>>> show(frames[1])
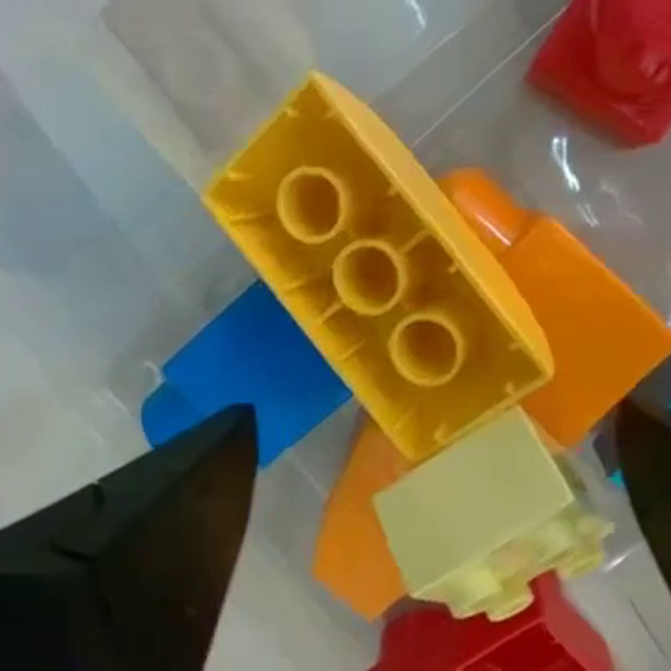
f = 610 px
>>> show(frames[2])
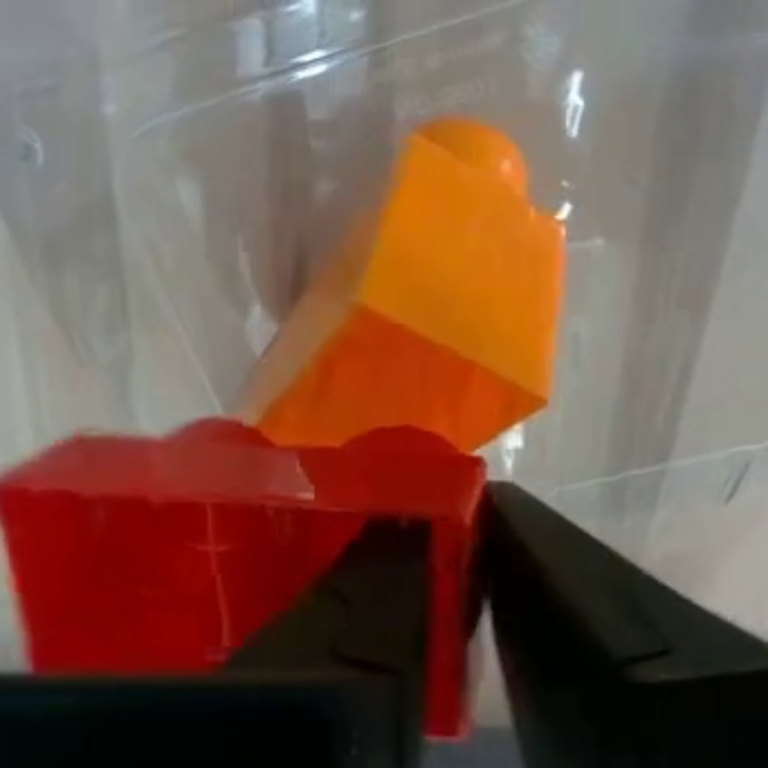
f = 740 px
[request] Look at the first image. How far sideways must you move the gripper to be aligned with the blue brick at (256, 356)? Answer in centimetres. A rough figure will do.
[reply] left: 4 cm
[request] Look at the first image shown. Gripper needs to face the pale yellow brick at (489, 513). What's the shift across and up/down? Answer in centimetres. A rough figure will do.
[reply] right: 1 cm, down: 1 cm
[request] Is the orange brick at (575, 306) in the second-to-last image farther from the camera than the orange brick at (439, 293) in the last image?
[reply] yes
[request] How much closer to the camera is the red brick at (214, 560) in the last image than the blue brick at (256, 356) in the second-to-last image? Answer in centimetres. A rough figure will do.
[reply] 4 cm
